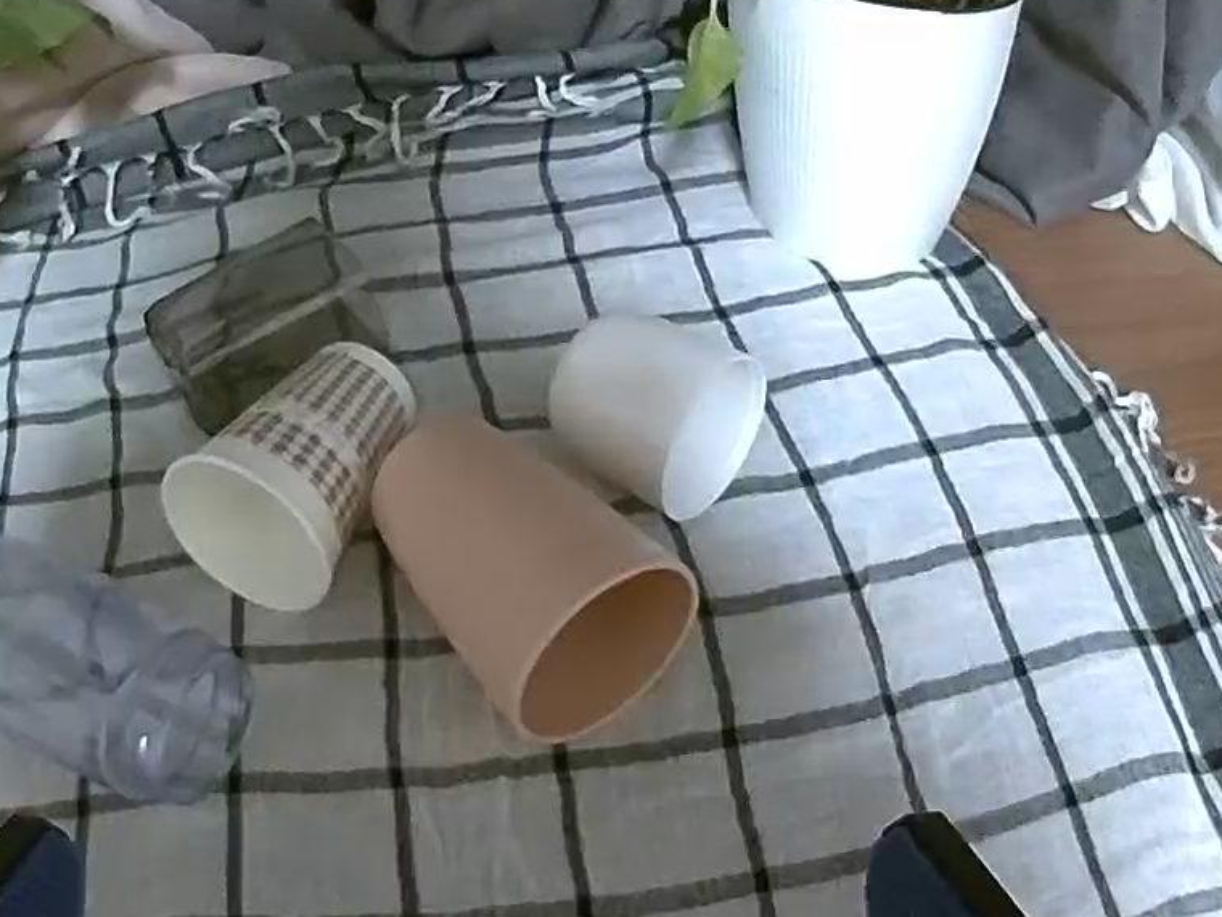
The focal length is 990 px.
Q: Hey, how wide's the patterned paper cup at pixel (291, 477), in millimeters?
A: 61 mm.
Q: In the real world, how long is the patterned paper cup at pixel (291, 477), in millimeters?
A: 108 mm.
